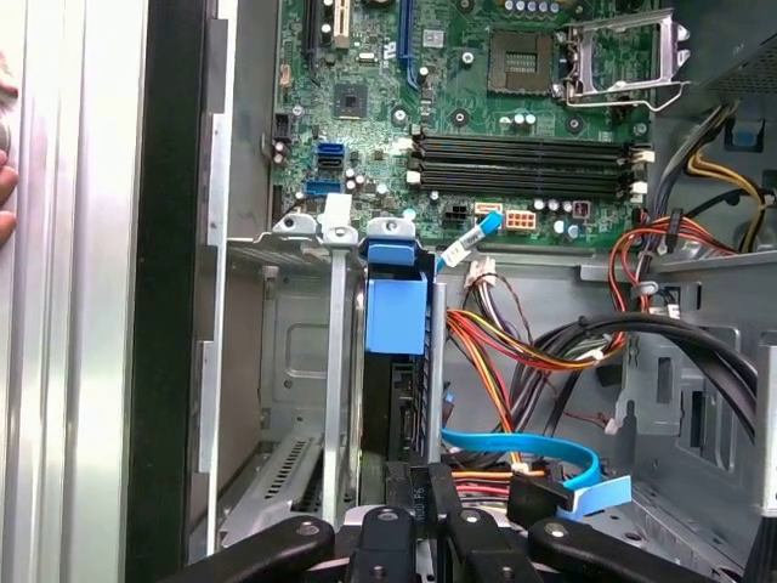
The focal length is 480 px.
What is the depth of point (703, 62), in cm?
27.5
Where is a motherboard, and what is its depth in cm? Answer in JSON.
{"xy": [419, 108], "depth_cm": 31.3}
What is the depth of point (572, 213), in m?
0.31
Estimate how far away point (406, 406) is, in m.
0.18
